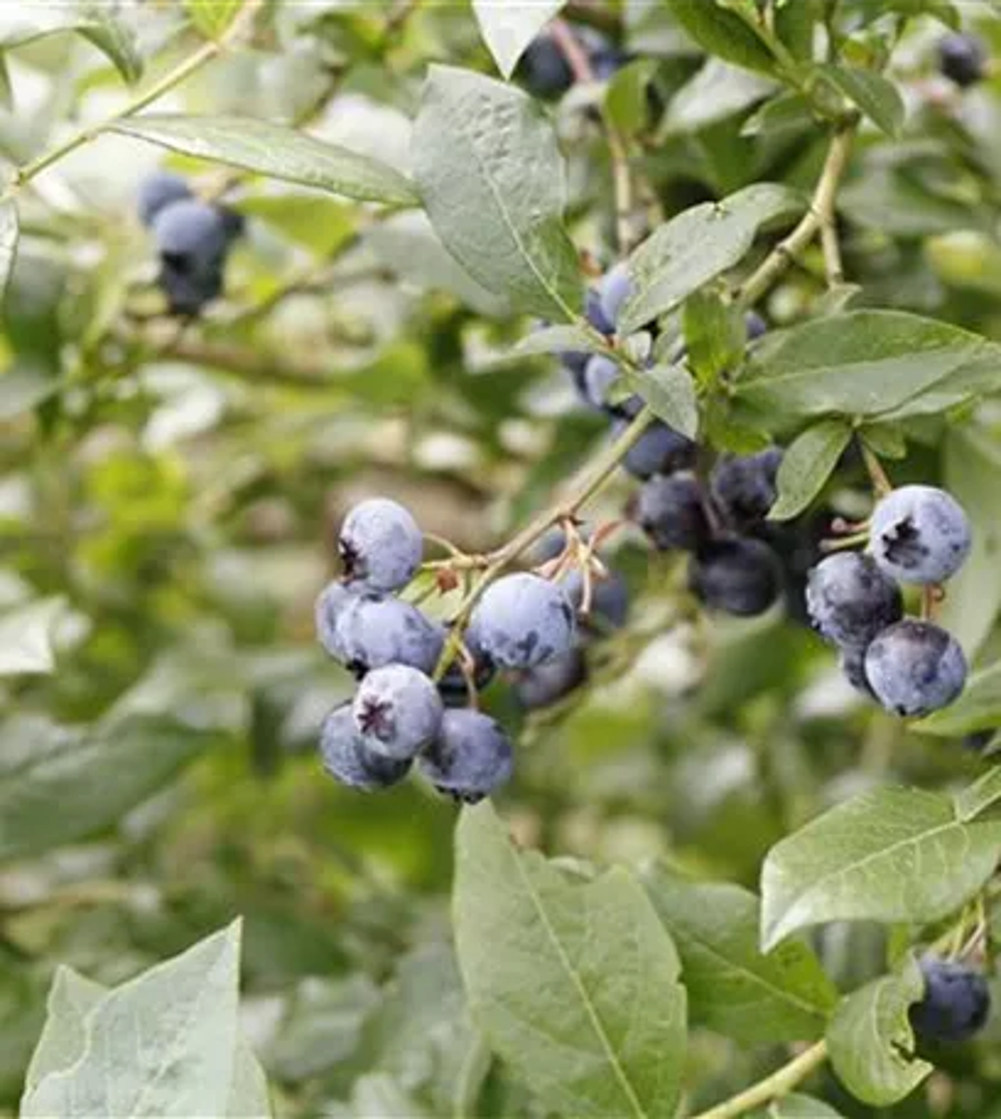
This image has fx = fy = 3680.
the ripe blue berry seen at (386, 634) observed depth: 20 in
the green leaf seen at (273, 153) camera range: 21 in
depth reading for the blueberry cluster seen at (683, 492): 22 in
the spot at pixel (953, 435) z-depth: 24 in
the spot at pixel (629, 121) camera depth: 24 in
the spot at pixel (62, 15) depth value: 21 in
